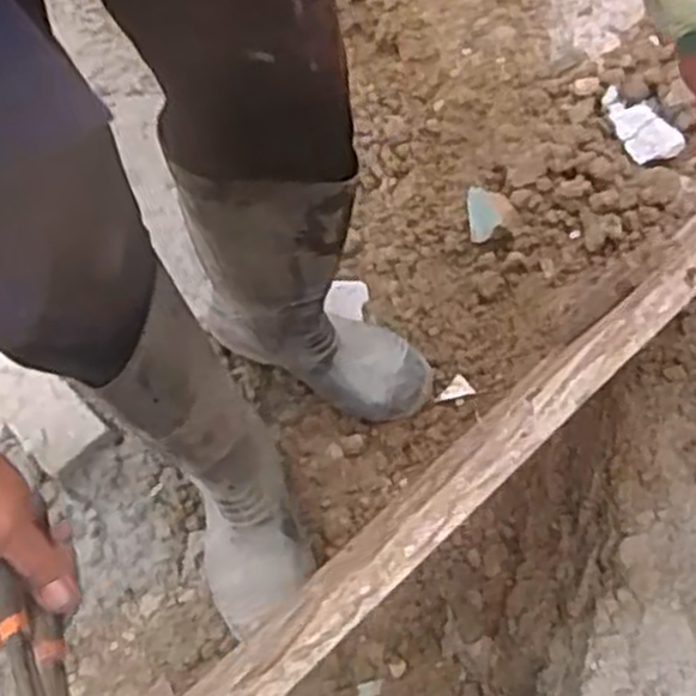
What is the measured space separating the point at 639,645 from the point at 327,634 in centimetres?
31.4

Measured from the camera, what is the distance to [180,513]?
0.99 m

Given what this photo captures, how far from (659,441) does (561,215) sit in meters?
0.28

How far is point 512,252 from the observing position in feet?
3.09

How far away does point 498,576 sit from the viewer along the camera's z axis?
0.86m

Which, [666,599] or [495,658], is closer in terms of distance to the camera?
[666,599]

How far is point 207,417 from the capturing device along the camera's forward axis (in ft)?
2.58

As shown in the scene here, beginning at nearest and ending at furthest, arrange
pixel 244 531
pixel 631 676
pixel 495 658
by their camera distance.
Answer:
pixel 631 676 < pixel 495 658 < pixel 244 531

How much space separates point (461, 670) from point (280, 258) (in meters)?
0.41

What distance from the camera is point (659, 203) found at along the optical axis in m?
0.83

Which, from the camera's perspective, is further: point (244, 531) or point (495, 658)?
point (244, 531)

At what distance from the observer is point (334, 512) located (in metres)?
0.96

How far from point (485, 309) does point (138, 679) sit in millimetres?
511

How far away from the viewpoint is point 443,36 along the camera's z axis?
1.06 meters

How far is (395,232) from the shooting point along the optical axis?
3.523ft

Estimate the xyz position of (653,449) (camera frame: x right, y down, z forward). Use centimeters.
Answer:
(25.8, 8.6, 72.9)

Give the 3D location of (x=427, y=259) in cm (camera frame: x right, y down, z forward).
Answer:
(9.4, -10.1, 103.4)

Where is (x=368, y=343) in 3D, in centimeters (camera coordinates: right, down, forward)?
(2.6, -0.5, 99.9)

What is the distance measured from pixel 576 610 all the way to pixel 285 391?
0.45 m

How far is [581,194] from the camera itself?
2.908 feet

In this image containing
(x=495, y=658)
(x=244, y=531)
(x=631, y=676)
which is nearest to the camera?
(x=631, y=676)

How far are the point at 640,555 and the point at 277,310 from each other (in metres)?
0.41
